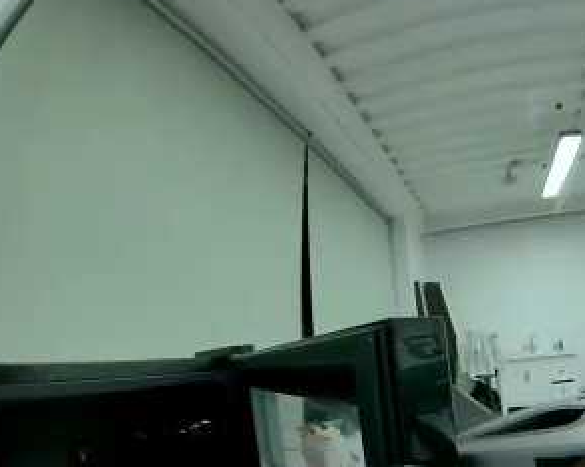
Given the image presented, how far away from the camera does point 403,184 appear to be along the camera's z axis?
3547mm

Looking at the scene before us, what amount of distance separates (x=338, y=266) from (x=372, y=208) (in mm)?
1232

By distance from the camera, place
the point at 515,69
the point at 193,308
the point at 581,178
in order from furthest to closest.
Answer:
1. the point at 581,178
2. the point at 515,69
3. the point at 193,308

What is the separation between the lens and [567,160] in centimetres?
205.1

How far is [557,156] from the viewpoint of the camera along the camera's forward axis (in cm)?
205.4

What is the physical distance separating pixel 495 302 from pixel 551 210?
63.49 inches

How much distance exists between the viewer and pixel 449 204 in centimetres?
397.7

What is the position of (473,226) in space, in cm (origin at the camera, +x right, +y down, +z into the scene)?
(258.0, -22.0, 398.1)

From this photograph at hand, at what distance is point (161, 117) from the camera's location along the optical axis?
1394 millimetres

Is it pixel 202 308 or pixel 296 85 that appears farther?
pixel 296 85

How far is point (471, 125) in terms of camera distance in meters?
2.549

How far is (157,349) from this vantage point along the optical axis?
111.7 centimetres

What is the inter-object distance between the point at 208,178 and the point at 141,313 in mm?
704

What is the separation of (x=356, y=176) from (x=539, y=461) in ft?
9.813

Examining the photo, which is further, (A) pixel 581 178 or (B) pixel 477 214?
(B) pixel 477 214

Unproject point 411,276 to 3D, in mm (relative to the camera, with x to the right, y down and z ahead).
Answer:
(1409, 488, 3477)

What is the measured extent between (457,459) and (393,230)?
12.545ft

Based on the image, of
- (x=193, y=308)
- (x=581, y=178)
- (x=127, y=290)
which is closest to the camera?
(x=127, y=290)

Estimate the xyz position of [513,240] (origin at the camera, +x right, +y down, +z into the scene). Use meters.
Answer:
(3.039, -0.058, 3.572)

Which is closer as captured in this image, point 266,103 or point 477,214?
point 266,103

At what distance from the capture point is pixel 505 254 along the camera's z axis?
356.2 cm

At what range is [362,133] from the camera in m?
2.699

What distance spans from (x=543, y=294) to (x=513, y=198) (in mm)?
1460
